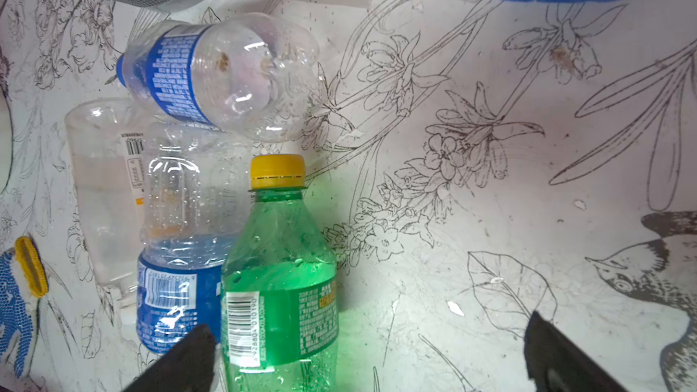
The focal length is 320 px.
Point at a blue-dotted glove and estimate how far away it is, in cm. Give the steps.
Pixel: (11, 305)
Edges: (6, 251), (11, 353)
Size in pixels = √((11 − 6)² + (353 − 251)²) = 102 px
Real size ≈ 13.2 cm
Depth = focal length × real size ÷ size in pixels = 320 × 13.2 ÷ 102 = 41.4 cm
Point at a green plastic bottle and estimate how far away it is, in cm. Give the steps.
Pixel: (280, 322)
Edges: (223, 305), (337, 303)
Size in pixels = √((337 − 223)² + (305 − 303)²) = 114 px
Real size ≈ 5.6 cm
Depth = focal length × real size ÷ size in pixels = 320 × 5.6 ÷ 114 = 15.7 cm
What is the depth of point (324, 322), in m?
0.167
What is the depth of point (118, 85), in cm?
30.4
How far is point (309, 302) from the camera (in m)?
0.162
